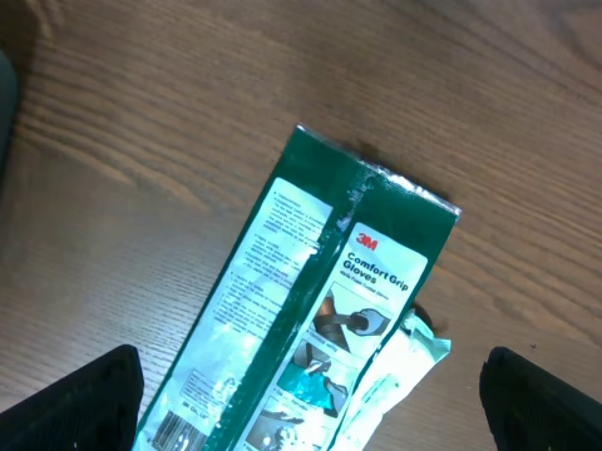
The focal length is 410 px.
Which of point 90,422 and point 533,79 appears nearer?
point 90,422

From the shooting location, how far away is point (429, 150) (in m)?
0.323

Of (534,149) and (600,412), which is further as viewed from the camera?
(534,149)

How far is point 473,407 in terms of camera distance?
1.098ft

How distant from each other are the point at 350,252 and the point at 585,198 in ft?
0.683

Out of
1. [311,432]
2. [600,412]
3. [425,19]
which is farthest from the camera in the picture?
[425,19]

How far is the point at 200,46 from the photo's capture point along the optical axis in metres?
0.311

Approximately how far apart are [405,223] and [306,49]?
154 mm

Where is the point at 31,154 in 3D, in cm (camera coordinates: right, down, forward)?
(-20.3, -5.3, 30.8)

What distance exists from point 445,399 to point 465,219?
0.149m

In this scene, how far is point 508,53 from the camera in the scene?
323 mm

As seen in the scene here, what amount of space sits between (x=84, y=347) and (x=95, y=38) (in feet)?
0.776

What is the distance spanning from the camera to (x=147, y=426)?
31.3 centimetres

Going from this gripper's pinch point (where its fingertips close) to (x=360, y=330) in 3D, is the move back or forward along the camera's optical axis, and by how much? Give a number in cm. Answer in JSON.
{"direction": "forward", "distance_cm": 19.5}

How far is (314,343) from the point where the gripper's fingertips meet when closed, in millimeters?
205

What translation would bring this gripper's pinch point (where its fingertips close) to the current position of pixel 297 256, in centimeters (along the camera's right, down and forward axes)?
(-0.3, -1.1, 20.8)

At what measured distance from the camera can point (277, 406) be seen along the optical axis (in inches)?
11.57

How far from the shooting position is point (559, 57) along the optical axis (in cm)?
32.6

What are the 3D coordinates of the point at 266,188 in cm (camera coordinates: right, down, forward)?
(-2.6, -2.8, 31.4)

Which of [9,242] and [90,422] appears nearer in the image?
[90,422]

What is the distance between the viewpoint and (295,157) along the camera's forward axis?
312 millimetres

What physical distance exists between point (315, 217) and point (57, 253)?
0.653ft

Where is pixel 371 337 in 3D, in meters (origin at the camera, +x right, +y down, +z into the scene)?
(0.051, 0.080, 0.291)

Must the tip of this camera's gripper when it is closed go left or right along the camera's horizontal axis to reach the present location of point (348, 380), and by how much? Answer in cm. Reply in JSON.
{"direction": "right", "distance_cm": 3.3}

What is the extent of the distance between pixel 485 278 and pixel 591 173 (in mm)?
125

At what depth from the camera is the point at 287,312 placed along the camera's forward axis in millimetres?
301

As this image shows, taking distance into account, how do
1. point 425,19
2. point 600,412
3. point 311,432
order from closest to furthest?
point 600,412 < point 311,432 < point 425,19
